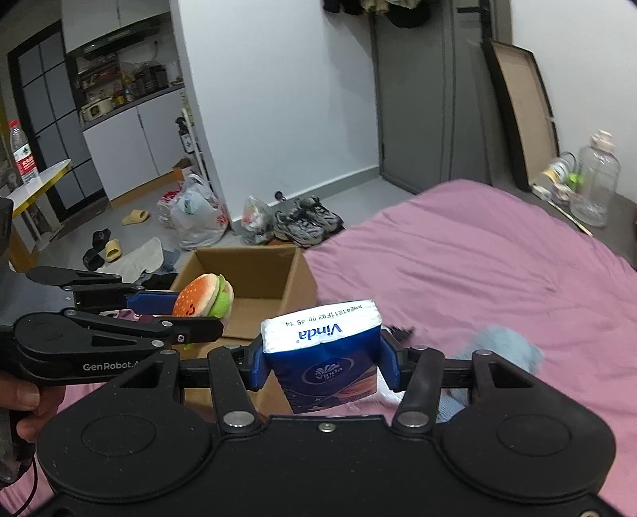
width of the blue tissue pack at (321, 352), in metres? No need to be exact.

That'd be about 0.04 m.

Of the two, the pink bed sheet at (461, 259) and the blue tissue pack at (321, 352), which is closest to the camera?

The nearer one is the blue tissue pack.

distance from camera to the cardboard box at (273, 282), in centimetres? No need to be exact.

I'd estimate 38 cm.

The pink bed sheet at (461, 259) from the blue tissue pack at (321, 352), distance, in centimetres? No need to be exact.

Roughly 38 cm.

